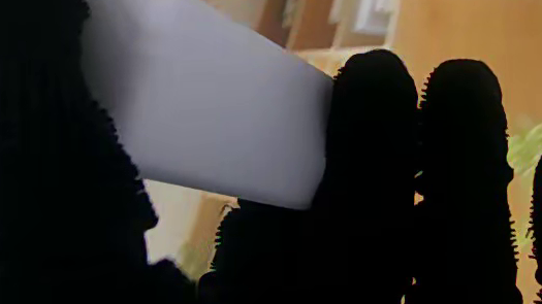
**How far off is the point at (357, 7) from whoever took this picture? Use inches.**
18

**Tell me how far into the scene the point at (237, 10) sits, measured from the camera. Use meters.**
0.47

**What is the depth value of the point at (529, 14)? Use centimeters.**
42

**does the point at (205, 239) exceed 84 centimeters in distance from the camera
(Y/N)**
N

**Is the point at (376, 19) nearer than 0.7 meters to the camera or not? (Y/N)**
Y

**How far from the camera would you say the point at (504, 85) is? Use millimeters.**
402

